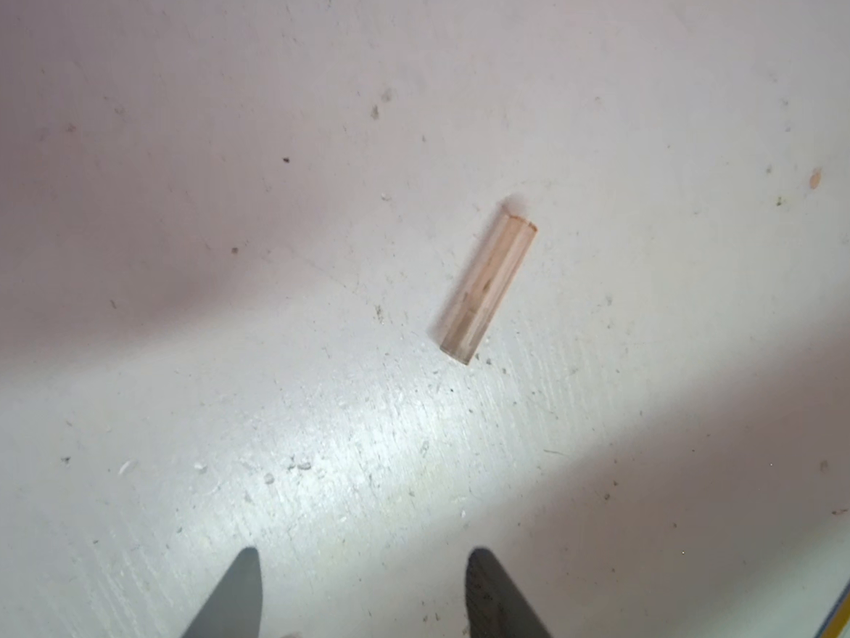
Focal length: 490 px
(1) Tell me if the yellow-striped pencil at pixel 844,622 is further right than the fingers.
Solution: yes
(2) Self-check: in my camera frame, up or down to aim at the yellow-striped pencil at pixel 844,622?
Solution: down
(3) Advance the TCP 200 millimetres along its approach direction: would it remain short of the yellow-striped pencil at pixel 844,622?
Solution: no
